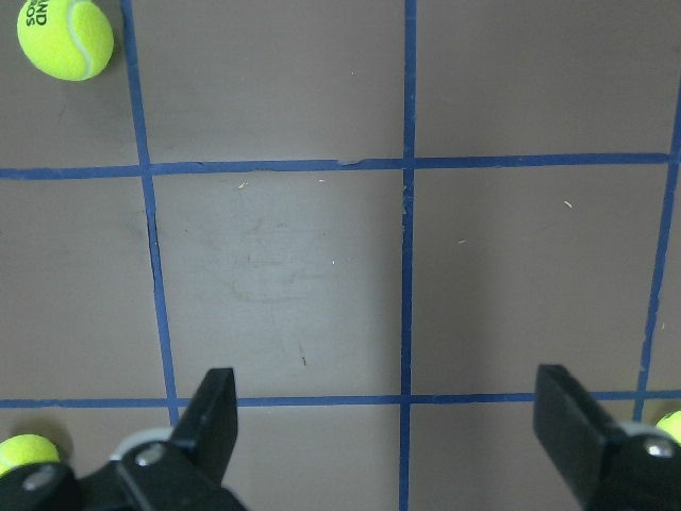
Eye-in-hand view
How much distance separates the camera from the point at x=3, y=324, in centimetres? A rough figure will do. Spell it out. forty-nine centimetres
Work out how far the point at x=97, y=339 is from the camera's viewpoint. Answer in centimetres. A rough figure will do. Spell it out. forty-nine centimetres
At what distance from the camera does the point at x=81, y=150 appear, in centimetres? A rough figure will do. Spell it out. forty-five centimetres
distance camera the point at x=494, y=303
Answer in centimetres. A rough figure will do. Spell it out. forty-eight centimetres
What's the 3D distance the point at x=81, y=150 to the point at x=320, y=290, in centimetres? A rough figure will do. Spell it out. twenty-five centimetres
